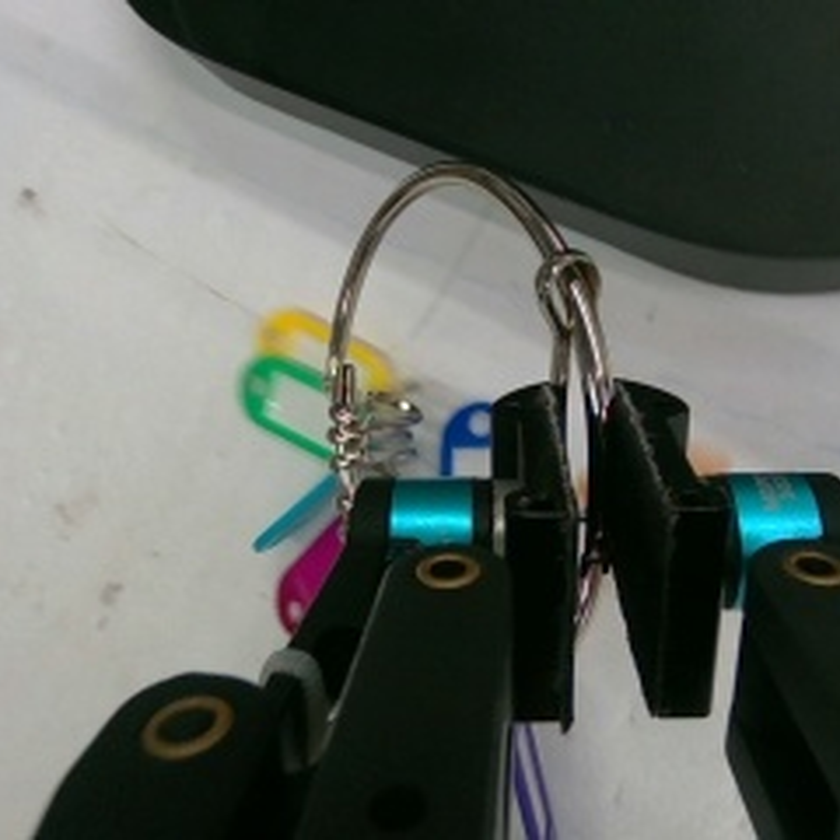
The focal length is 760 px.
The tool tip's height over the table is 3.3 inches.
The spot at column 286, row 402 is 0.0 inches above the table.
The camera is 7.6 inches above the table.
